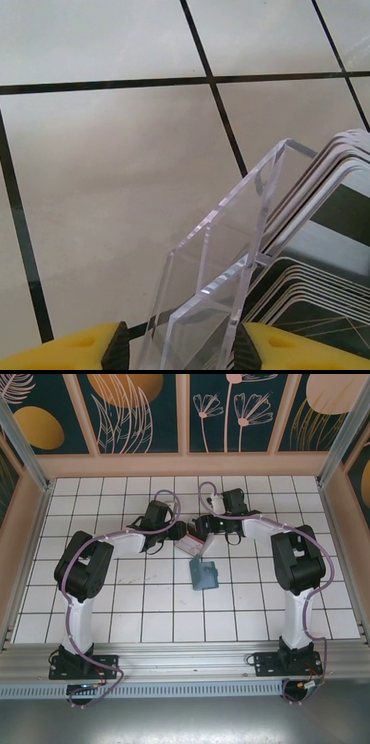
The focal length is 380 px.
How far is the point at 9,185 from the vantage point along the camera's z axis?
0.431 ft

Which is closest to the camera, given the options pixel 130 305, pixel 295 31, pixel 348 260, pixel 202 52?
pixel 348 260

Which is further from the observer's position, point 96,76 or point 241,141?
point 241,141

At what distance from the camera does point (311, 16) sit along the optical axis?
0.241 m

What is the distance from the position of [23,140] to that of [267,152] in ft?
0.368

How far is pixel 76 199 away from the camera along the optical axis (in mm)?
140

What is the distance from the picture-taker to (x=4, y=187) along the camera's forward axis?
0.428ft

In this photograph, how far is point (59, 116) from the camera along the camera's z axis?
148 mm

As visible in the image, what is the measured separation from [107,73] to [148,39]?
30 mm

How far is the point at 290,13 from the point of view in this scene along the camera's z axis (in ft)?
0.764

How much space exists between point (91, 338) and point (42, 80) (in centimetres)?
11.0

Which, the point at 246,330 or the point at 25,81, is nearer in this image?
the point at 246,330

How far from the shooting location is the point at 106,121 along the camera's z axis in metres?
0.156

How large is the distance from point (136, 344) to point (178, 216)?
0.172 ft

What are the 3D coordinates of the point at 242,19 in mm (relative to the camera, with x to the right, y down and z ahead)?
(32, -91, 213)

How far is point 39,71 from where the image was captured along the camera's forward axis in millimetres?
151

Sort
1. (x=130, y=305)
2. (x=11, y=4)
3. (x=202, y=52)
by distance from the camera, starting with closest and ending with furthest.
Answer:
1. (x=130, y=305)
2. (x=11, y=4)
3. (x=202, y=52)

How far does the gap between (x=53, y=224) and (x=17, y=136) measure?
0.117ft

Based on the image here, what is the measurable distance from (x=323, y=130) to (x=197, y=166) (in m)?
0.085

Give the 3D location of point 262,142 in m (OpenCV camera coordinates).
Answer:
(0.038, -0.021, 0.189)

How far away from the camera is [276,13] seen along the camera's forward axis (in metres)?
0.227

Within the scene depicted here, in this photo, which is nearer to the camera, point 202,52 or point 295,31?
point 202,52

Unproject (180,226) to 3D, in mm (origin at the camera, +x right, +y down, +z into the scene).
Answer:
(-2, 17, 154)
